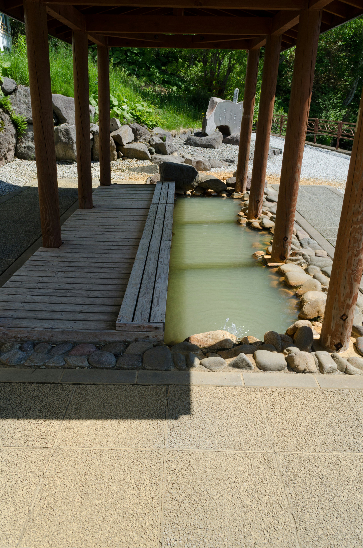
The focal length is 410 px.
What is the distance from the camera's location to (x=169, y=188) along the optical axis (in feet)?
24.9

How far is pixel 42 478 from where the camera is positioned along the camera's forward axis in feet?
6.67

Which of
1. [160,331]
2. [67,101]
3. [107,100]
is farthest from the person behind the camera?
[67,101]

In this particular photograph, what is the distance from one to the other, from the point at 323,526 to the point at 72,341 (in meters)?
2.07

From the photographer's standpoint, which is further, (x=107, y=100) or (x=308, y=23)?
(x=107, y=100)

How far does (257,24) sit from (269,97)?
3.16ft

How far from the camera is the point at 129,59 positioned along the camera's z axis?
19500 mm

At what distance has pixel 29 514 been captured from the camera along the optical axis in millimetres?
1859

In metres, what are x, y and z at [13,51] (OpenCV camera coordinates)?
(-5.32, -7.07, 12.98)

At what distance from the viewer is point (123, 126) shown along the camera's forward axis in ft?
35.5

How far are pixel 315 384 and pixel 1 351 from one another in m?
2.28

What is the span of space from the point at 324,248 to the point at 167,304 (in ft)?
8.37

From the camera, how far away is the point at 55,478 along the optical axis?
6.67ft

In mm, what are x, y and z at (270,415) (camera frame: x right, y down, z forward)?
(545, 869, 2514)

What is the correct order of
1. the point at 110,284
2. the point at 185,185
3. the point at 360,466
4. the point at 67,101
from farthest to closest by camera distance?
the point at 67,101, the point at 185,185, the point at 110,284, the point at 360,466

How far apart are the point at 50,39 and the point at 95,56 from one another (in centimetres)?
189

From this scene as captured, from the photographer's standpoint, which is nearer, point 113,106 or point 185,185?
point 185,185

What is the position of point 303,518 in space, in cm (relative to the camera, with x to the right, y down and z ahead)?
(56, 112, 188)

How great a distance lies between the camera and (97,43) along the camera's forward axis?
6719 mm

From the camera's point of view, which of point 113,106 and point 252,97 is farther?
point 113,106

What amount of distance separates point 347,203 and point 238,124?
13.6 metres

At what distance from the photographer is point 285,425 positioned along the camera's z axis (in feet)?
8.00

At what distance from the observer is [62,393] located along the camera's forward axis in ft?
8.64
